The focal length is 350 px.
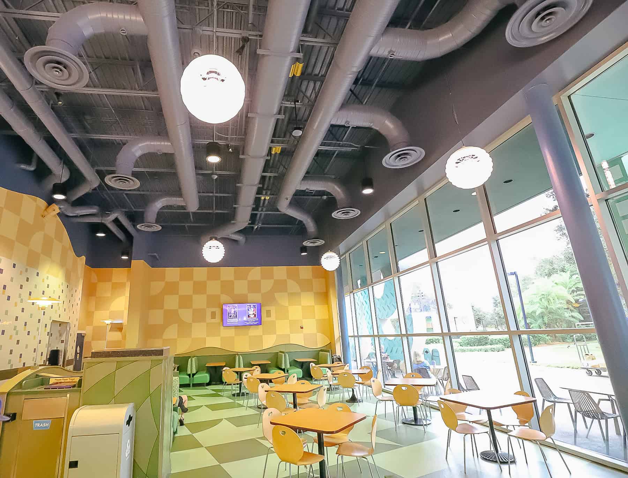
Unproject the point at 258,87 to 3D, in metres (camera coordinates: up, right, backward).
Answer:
(2.12, -0.78, -4.92)

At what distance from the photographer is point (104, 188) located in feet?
31.1

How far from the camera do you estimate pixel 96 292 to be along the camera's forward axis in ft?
38.7

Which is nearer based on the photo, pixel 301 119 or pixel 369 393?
pixel 301 119

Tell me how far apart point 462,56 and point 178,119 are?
4443mm

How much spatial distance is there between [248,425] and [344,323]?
18.7 feet

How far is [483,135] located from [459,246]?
195 centimetres

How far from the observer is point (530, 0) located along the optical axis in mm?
3111

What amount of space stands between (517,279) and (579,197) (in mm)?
1730

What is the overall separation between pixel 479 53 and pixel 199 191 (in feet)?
26.7

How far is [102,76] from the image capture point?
19.5 feet

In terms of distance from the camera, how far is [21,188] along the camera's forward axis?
735 centimetres

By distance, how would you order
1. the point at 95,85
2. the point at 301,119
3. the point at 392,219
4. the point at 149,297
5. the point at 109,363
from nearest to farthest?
the point at 109,363
the point at 95,85
the point at 301,119
the point at 392,219
the point at 149,297

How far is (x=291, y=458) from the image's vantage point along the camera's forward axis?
3266mm

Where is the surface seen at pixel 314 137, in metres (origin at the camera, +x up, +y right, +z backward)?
(1.75, 0.00, -6.03)

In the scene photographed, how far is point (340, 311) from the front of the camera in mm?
11719

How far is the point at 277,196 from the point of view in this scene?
35.1 ft

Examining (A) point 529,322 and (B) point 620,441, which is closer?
(B) point 620,441

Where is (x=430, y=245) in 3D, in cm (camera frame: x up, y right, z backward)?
(-13, 233, -704)

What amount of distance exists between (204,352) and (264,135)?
8.84 metres

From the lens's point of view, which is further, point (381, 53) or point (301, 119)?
point (301, 119)

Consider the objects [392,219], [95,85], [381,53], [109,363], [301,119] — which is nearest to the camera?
[109,363]

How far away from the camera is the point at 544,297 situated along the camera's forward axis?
462cm
